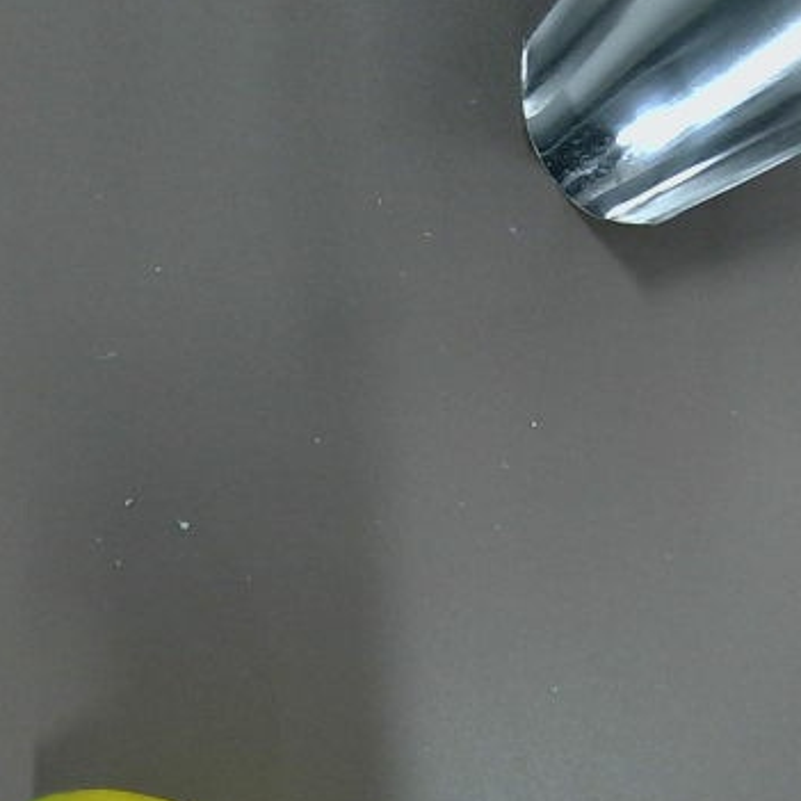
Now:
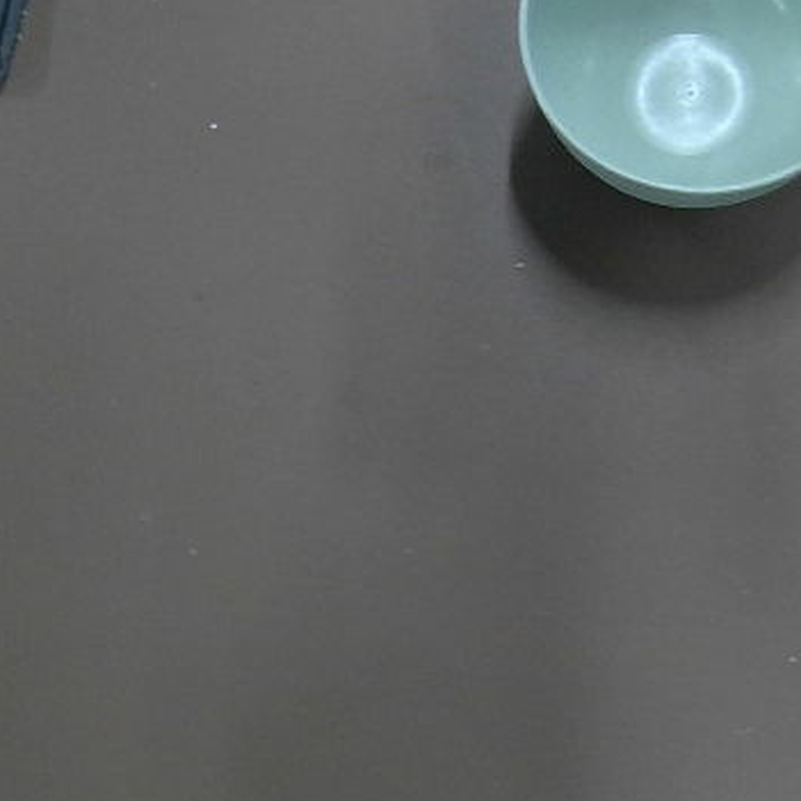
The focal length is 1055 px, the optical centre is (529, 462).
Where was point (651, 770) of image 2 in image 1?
[7, 407]
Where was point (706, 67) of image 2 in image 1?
out of view
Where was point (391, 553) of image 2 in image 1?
out of view
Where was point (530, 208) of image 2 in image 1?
out of view
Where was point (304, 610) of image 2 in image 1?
out of view
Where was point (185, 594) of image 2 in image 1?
out of view
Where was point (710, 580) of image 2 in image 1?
[55, 183]
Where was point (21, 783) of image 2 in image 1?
out of view
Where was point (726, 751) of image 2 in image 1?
[90, 377]
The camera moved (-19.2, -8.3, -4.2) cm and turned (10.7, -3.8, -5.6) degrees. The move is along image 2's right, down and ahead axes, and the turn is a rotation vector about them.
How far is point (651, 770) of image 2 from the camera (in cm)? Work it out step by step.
Match in image 1: (7, 407)
Lens distortion: small
Corrected for the turn = (7, 407) rotated by (-10.7, 3.8, 5.6) degrees = (88, 557)
Disparity in x = 88 - 651 = -563 px
Pixels from centre = 88 - 529 = -441 px
Depth = (focal length * move right - pixels from centre * move ahead) / disparity = (1055 * (-19.2) - (-441) * (-4.2)) / (-563) = (-20256 - 1852.2) / (-563) = -22108.2 / (-563) = 39.3 cm
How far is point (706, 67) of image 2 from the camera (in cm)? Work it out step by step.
Match in image 1: out of view, so can't triangulate
Depth ≈ 42.5 cm
